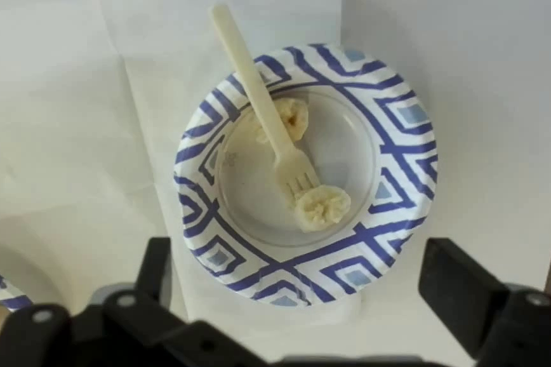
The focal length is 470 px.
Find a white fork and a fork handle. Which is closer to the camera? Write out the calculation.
White fork: pixel (295, 175), depth ≈ 29.1 cm
Fork handle: pixel (233, 42), depth ≈ 24.8 cm
Compare the depths: 24.8 < 29.1
Closer: fork handle
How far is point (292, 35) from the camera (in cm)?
27.0
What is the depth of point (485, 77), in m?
0.290
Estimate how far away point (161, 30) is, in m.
0.262
